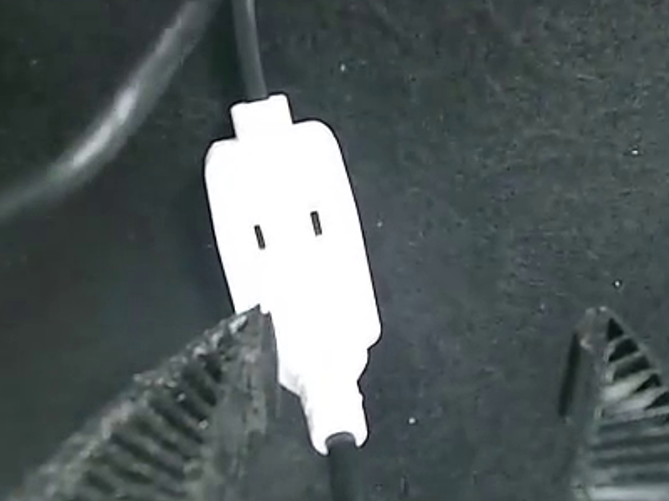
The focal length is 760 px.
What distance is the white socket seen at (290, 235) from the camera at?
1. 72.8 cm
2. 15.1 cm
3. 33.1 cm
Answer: 2.
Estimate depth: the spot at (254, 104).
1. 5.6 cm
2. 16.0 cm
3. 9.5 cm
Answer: 2.
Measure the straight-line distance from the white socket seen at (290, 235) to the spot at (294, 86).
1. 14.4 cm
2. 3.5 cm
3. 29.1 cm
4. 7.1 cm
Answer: 2.
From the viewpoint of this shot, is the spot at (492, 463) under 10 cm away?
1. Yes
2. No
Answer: 2.
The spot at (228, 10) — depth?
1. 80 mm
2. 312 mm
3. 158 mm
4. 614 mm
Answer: 3.
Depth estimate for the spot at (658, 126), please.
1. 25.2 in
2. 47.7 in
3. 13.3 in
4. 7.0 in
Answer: 4.
